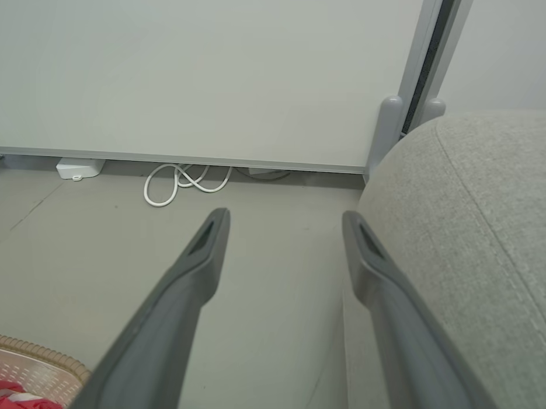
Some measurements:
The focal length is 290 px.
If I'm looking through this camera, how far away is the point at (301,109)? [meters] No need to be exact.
0.56 meters
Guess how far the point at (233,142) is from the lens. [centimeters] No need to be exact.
62 centimeters
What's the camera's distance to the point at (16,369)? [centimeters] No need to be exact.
29 centimeters
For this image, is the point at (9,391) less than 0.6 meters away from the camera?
yep
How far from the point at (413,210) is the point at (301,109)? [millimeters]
411 millimeters
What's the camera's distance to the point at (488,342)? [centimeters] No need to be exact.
12 centimeters
